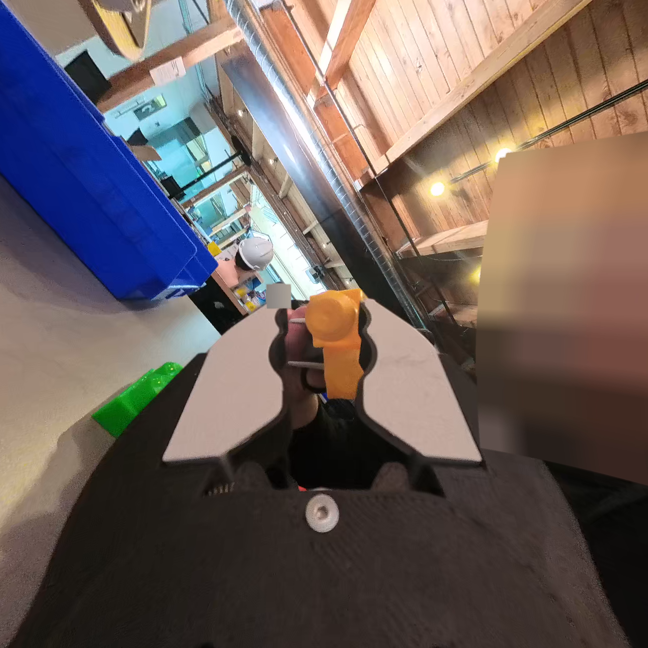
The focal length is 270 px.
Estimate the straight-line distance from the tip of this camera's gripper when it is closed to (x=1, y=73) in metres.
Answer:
0.373

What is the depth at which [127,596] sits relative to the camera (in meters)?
0.040

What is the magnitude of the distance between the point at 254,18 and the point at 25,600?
16.008 feet

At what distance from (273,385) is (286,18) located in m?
5.244

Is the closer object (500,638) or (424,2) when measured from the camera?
(500,638)

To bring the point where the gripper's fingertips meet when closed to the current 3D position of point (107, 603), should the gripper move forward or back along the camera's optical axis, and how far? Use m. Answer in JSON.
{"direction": "back", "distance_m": 0.103}

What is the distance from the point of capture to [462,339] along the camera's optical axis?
4455mm

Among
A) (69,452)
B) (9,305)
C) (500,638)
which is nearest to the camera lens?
(500,638)

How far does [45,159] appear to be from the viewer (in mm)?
261

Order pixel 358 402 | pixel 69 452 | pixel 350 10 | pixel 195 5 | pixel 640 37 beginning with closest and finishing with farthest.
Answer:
pixel 358 402 < pixel 69 452 < pixel 640 37 < pixel 350 10 < pixel 195 5

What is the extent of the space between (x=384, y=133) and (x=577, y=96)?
2106 millimetres

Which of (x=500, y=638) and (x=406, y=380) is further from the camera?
(x=406, y=380)

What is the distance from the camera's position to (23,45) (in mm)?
241

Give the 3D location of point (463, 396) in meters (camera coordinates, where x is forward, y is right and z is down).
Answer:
(0.077, 0.039, 0.020)

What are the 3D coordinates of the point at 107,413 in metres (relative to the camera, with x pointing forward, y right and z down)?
(0.167, -0.133, 0.055)

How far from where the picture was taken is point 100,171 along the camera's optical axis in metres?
0.269

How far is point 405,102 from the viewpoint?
298.4 cm

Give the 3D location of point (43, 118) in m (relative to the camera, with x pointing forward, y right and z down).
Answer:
(0.254, -0.262, -0.192)

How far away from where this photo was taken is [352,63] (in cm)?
323.0

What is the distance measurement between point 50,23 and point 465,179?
6.496 m

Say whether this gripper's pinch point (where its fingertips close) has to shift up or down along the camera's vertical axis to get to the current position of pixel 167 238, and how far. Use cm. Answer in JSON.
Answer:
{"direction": "up", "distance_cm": 8.1}

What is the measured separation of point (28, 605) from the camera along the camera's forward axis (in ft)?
0.303

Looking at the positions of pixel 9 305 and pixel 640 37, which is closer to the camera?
pixel 9 305

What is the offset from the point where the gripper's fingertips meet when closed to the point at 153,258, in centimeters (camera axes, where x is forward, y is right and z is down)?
(15.0, -18.3, -6.1)

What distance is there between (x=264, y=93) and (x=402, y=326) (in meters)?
5.065

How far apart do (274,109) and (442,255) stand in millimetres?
3200

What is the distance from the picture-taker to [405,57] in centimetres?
267.1
